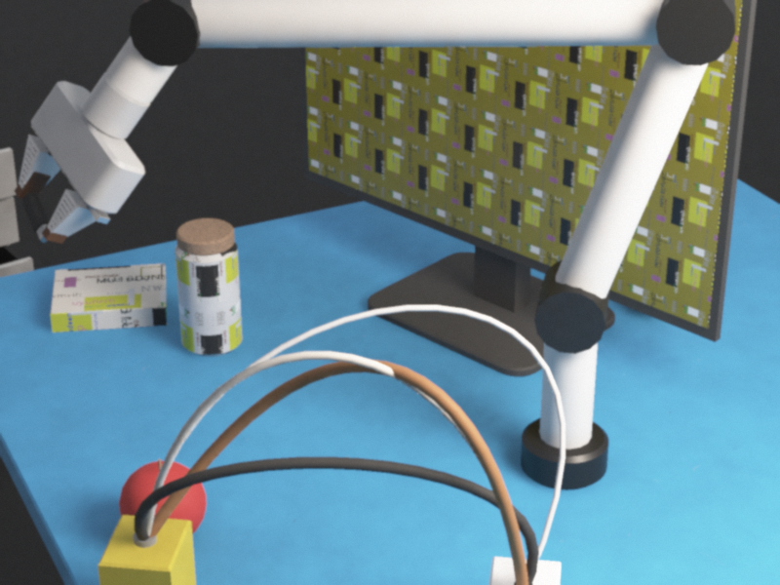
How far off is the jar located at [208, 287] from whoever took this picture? About 158 cm.
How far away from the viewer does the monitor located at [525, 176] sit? About 159 cm.
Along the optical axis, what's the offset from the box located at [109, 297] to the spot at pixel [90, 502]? About -28 cm.
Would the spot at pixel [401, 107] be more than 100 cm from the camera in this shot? Yes.
